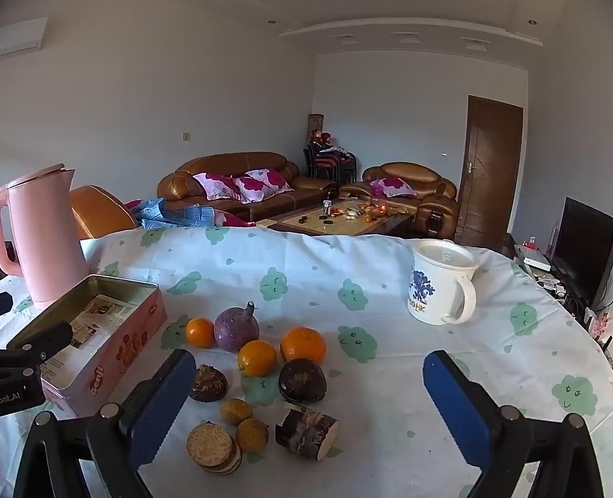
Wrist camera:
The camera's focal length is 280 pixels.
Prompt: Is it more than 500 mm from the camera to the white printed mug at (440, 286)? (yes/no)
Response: No

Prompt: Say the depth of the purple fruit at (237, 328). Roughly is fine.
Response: 268 mm

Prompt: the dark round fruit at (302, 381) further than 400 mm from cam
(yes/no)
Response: No

